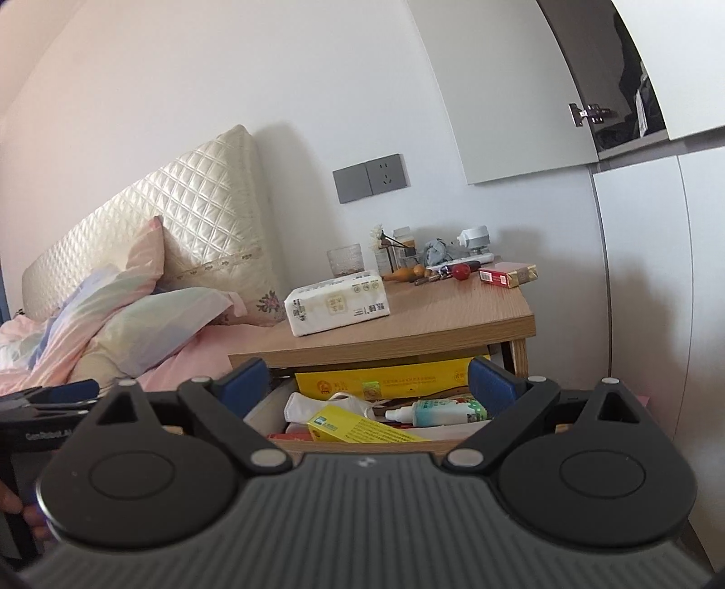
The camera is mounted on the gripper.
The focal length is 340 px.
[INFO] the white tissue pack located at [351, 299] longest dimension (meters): 0.135
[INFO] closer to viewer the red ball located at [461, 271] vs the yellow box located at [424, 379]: yellow box
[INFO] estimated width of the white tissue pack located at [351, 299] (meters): 0.065
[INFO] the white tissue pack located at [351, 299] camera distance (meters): 0.447
